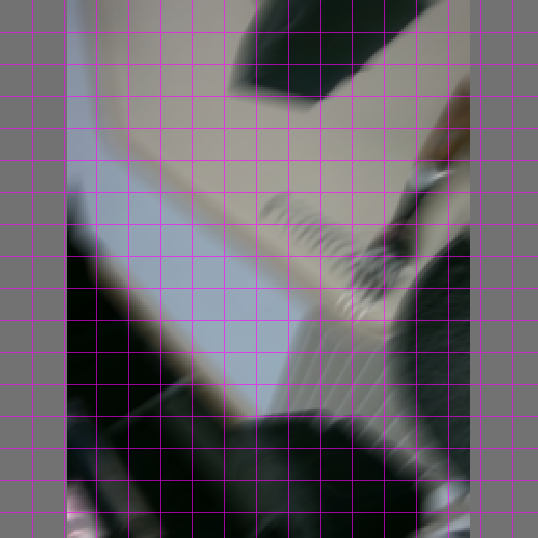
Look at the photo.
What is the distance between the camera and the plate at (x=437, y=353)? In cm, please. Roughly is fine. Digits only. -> 20
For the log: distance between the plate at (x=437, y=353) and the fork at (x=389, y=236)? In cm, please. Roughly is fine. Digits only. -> 7
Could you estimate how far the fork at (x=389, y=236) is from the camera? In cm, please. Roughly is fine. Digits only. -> 21
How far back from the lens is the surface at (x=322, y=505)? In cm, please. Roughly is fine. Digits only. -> 6
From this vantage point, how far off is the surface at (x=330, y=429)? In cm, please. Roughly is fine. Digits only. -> 9
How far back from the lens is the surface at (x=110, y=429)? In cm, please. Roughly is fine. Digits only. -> 168
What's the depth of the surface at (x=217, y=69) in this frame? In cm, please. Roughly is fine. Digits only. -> 26
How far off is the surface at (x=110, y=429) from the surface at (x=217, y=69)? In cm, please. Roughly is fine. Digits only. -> 182
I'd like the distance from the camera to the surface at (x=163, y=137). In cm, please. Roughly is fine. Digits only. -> 35
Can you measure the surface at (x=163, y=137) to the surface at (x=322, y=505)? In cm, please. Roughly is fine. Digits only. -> 34
